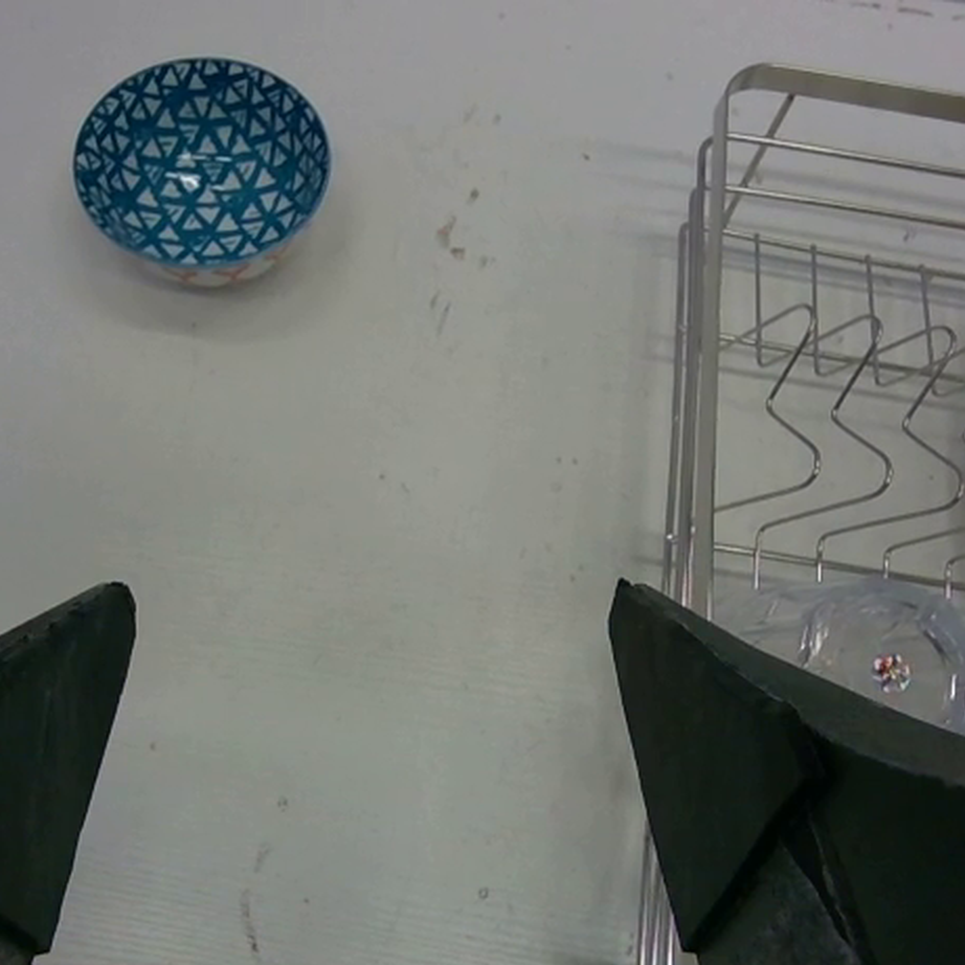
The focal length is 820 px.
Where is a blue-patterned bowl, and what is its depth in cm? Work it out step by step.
Location: (204, 164)
Edges: (146, 260), (257, 68)
Span in pixels = sqrt((257 - 146)**2 + (260 - 68)**2) = 222 px
Physical span ~ 10.6 cm
Depth = focal length * physical span / span in pixels = 820 * 10.6 / 222 = 39.2 cm
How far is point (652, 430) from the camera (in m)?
0.409
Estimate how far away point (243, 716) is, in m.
0.358
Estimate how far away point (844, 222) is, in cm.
45.1
